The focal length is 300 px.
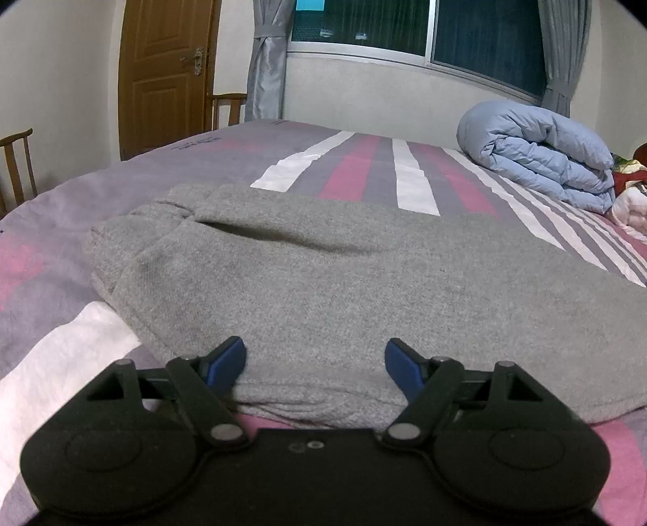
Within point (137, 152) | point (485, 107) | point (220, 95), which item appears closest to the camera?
point (485, 107)

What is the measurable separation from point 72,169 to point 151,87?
77.6 centimetres

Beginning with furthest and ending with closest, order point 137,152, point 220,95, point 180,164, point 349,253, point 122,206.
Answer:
point 137,152 → point 220,95 → point 180,164 → point 122,206 → point 349,253

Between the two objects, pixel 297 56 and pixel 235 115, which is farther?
pixel 235 115

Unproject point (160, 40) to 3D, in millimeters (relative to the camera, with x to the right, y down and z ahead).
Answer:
(-1014, -1523, 1308)

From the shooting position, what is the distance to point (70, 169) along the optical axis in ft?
4.696

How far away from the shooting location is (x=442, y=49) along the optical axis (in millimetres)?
1234

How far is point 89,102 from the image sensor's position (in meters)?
1.376

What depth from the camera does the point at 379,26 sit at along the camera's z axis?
4.054 feet

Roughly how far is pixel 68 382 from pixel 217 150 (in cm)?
54.7

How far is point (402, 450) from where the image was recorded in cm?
5.4

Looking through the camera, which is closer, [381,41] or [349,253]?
[349,253]

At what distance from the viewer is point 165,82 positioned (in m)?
1.471

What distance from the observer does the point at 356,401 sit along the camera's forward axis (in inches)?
4.59

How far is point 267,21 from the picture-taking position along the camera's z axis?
1.172 meters

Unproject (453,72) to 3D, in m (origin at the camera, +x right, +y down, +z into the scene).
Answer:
(0.777, -1.138, 1.279)

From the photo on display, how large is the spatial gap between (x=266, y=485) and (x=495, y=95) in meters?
1.934

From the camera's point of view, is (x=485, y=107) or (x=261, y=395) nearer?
(x=261, y=395)

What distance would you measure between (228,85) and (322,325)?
6.000 feet

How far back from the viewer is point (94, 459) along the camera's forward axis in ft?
0.139

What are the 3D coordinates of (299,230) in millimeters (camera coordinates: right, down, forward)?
(-12, -30, 204)

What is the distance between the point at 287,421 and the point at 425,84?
1759mm

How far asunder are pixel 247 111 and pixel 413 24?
1.093 m
